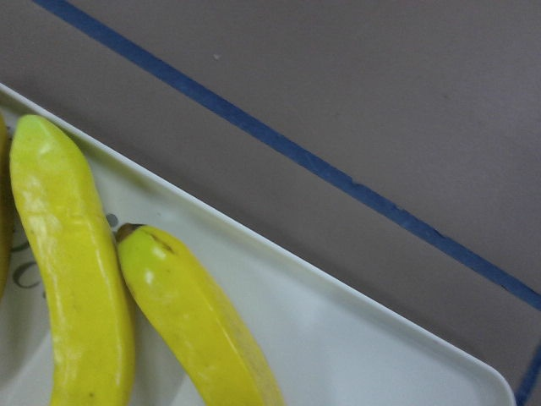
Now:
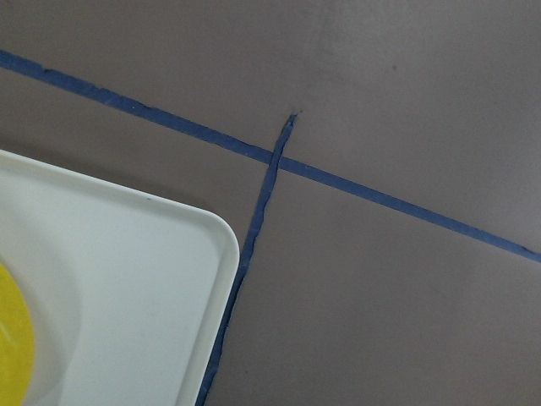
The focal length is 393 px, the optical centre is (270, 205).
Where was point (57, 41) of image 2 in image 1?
[293, 109]
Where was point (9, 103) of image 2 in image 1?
[241, 164]
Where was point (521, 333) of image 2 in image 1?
out of view
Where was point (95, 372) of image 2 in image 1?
out of view
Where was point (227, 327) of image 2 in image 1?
out of view
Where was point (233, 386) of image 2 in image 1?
out of view
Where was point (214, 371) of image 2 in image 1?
out of view
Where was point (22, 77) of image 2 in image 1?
[257, 140]
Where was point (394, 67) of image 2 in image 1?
out of view
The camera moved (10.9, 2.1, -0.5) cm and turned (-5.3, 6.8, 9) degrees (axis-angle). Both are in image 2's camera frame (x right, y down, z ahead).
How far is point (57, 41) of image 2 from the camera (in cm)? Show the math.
Match in image 1: (293, 109)
Lens distortion: small
Corrected for the turn = (293, 109) rotated by (5.3, -6.8, -9) degrees = (228, 70)
Disparity in x = 228 - 57 = 171 px
Pixels from centre = 228 - 270 = -42 px
Depth = (focal length × move right - pixels from centre × move ahead) / disparity = (393 × 10.9 - (-42) × (-0.5)) / 171 = (4283.7 - 21) / 171 = 4262.7 / 171 = 24.9 cm
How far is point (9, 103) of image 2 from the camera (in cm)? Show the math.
Match in image 1: (241, 164)
Lens distortion: small
Corrected for the turn = (241, 164) rotated by (5.3, -6.8, -9) degrees = (184, 135)
Disparity in x = 184 - 9 = 175 px
Pixels from centre = 184 - 270 = -86 px
Depth = (focal length × move right - pixels from centre × move ahead) / disparity = (393 × 10.9 - (-86) × (-0.5)) / 175 = (4283.7 - 43) / 175 = 4240.7 / 175 = 24.2 cm
